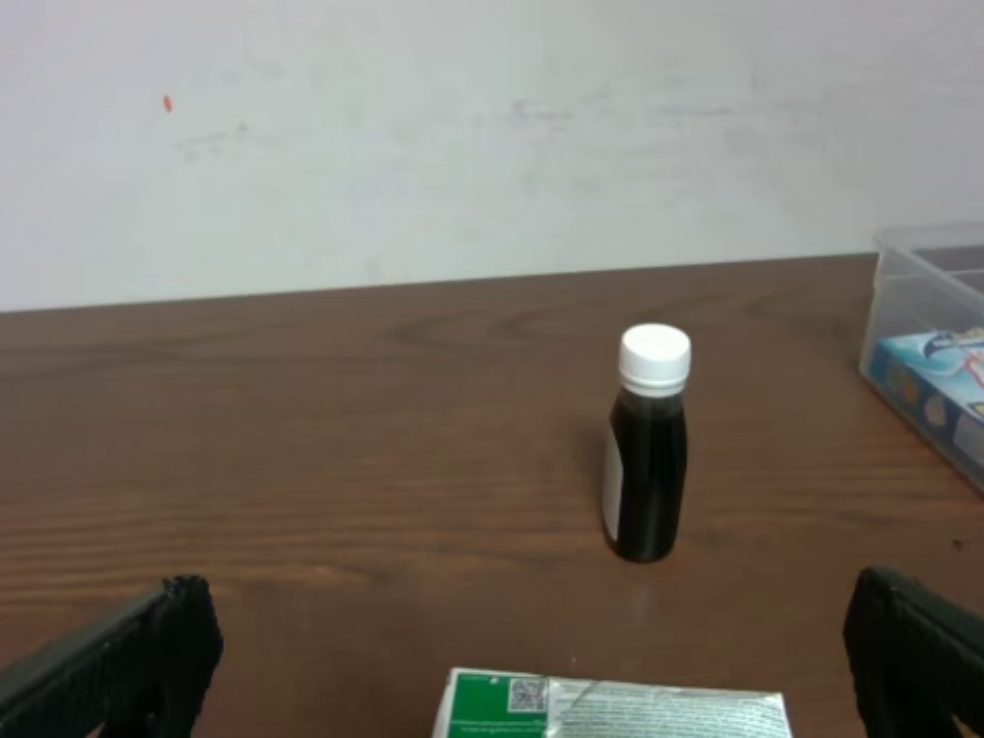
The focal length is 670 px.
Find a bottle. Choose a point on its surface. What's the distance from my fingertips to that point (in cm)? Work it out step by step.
Where the fingertips would meet: at (508, 606), depth ~ 9.5 cm
Bottle: at (648, 433), depth ~ 28.8 cm
Forward = object depth - fingertip depth = 28.8 - 9.5 = 19.3 cm
Right of the fingertips ~ 5.9 cm
Down from the fingertips ~ -0.6 cm
Straight-line distance = sqrt(forward**2 + right**2 + down**2) = sqrt(19.3**2 + 5.9**2 + (-0.6)**2) = 20.2 cm
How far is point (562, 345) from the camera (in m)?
0.505
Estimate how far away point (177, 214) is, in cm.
55.8
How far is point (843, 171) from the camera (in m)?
0.601
